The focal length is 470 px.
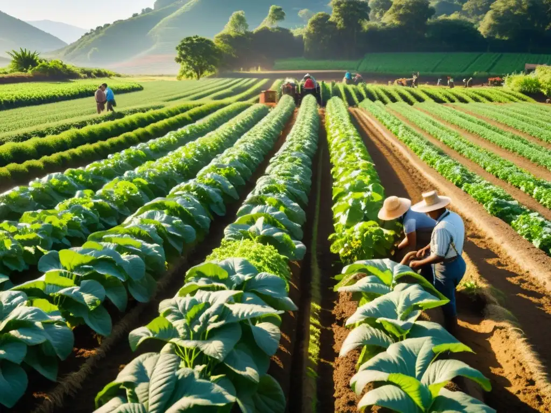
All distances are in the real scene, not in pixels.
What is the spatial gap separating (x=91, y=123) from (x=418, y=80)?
56110 mm

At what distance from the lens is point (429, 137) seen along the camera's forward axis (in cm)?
2127

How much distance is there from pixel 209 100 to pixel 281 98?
6807 millimetres

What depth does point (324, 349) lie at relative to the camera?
17.6 feet

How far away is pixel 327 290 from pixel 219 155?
718 cm

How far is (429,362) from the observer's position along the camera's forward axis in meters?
3.39

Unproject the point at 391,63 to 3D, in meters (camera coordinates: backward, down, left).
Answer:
(-76.25, -23.41, -19.09)

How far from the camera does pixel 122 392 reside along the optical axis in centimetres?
342

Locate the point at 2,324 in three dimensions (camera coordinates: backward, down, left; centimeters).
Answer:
(-400, 101, 235)

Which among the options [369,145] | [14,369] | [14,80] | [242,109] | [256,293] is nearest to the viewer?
[14,369]

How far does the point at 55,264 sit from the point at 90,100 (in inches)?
1334

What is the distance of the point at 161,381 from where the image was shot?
315cm

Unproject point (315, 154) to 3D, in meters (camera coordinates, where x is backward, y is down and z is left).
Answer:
(-16.81, -1.88, -1.45)

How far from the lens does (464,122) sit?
2409cm

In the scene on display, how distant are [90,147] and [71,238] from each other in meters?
9.52

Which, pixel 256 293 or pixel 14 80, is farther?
pixel 14 80

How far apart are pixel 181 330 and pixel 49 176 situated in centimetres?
756

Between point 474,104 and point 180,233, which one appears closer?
point 180,233

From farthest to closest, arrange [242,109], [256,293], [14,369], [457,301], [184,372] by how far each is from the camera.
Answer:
[242,109]
[457,301]
[256,293]
[14,369]
[184,372]

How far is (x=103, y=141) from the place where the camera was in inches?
739

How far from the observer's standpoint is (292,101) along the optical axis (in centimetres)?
3189

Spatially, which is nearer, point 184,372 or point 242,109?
point 184,372

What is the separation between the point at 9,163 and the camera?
47.9ft
